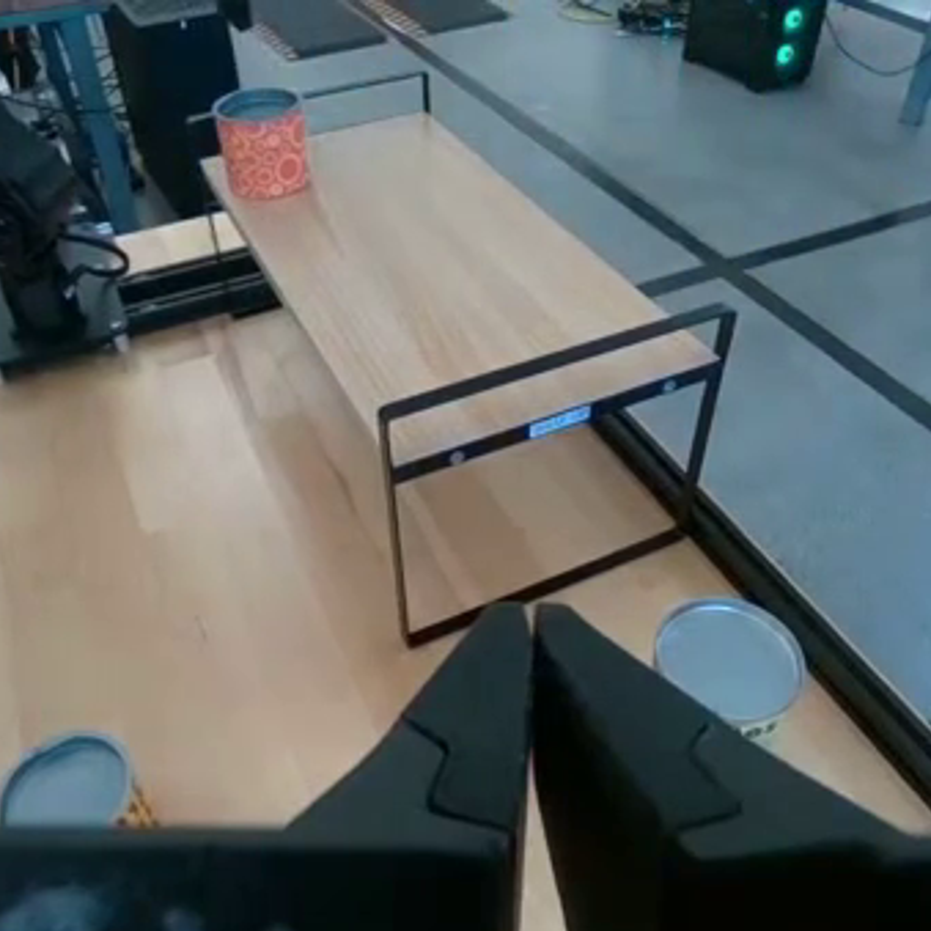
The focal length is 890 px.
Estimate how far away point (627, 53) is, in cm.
373.5
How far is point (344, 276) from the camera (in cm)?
56.8
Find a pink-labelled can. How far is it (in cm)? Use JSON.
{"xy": [262, 133], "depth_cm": 62.1}
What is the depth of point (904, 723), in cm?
46.9
